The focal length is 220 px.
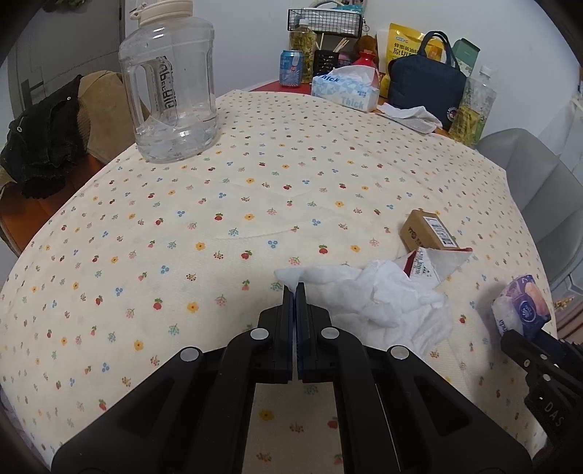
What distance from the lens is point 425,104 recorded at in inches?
17.37

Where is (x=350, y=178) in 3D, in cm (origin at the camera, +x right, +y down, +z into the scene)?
(6.5, -6.0, 23.4)

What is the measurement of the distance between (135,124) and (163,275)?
20.0cm

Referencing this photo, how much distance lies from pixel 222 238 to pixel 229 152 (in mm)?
137

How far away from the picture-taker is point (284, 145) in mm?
273

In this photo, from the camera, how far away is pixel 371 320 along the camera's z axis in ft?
0.385

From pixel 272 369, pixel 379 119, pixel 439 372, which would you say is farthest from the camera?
pixel 379 119

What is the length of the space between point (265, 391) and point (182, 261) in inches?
4.13

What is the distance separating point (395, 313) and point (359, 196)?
12.8 centimetres

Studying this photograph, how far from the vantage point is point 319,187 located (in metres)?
0.217

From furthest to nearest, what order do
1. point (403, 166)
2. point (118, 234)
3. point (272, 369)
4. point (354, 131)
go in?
1. point (354, 131)
2. point (403, 166)
3. point (118, 234)
4. point (272, 369)

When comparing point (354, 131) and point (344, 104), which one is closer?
point (354, 131)

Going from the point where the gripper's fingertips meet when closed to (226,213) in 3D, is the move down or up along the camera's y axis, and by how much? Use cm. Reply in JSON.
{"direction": "up", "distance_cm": 5.2}

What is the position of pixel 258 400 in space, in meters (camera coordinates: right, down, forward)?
(-0.018, 0.089, 0.095)

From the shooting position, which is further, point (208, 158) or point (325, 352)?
point (208, 158)

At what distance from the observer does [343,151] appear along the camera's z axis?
0.273 m

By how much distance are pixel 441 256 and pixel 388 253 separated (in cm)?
4.6

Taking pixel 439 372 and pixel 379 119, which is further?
pixel 379 119

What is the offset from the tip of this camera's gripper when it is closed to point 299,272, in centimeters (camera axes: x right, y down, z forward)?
(0.5, -1.0, 0.7)

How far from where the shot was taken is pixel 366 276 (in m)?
0.132

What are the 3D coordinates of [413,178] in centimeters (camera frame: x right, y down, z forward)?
(15.6, -7.1, 25.0)

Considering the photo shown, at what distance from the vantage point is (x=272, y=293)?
0.140 meters

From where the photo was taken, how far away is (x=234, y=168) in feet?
0.756

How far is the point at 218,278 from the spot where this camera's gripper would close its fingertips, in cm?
5.1

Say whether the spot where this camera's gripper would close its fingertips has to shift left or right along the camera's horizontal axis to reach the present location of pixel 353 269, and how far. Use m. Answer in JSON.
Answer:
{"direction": "right", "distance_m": 0.041}

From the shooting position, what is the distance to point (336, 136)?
0.302 m

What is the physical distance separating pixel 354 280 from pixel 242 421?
107 mm
